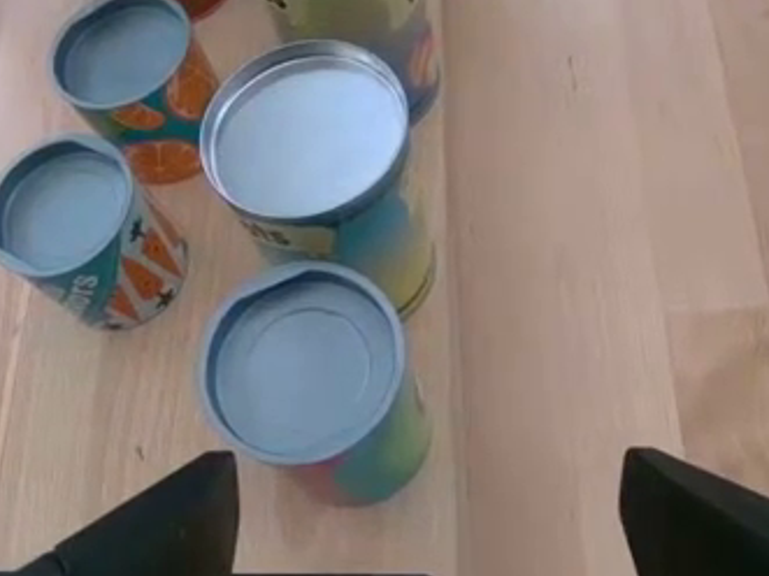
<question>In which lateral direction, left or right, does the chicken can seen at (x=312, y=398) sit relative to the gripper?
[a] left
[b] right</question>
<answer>[a] left</answer>
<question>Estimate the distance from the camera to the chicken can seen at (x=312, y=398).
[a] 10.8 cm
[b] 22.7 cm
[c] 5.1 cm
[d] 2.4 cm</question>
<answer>[b] 22.7 cm</answer>
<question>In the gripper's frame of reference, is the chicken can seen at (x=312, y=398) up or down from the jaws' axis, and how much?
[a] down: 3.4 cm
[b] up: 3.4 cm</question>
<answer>[a] down: 3.4 cm</answer>
